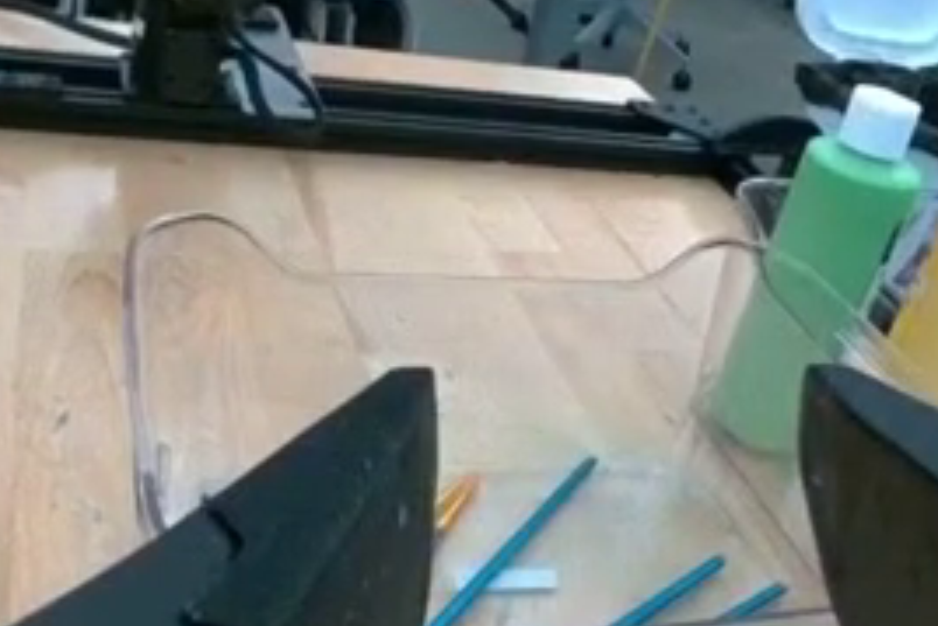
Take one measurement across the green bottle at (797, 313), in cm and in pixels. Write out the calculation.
Physical size ≈ 16.5 cm
Edge pixels: (739, 438), (899, 96)
Size in the image = √((899 - 739)² + (438 - 96)²) = 378 px
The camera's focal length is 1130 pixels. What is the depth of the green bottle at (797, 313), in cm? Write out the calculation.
Depth = focal length · physical size / size in the image = 1130 · 16.5 / 378 = 49.3 cm
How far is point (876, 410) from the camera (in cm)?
9.3
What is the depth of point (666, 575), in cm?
42.5
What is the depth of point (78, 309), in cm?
48.8
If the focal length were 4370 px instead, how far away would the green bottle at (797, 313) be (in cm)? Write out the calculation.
Depth = focal length · physical size / size in the image = 4370 · 16.5 / 378 = 190.8 cm
